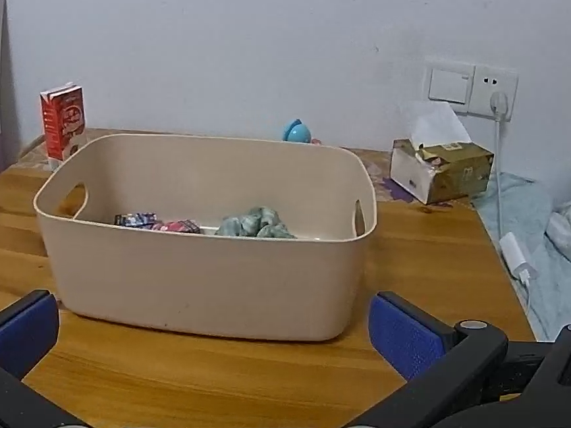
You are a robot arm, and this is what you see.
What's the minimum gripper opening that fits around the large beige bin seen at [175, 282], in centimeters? roughly 26.0 centimeters
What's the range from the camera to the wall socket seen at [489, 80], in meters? roughly 0.723 meters
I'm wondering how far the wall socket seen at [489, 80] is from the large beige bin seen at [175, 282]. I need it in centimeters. roughly 64.0 centimeters
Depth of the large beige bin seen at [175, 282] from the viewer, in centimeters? roughly 38.4 centimeters
